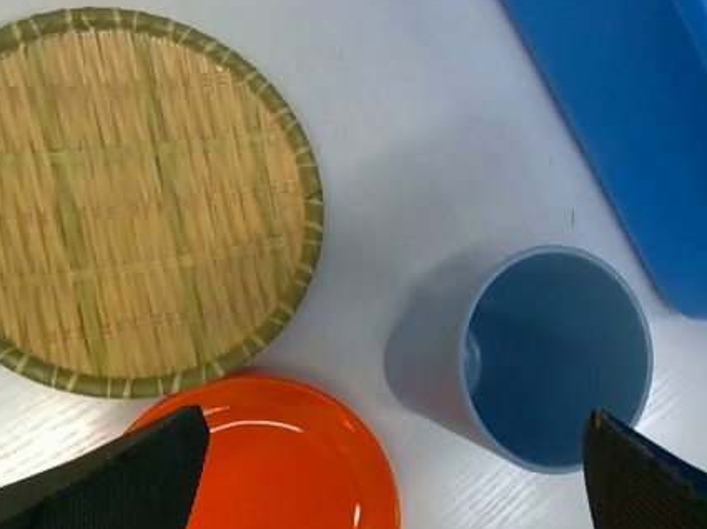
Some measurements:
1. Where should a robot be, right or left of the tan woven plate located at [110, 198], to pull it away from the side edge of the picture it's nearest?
right
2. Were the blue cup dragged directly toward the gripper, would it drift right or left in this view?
left
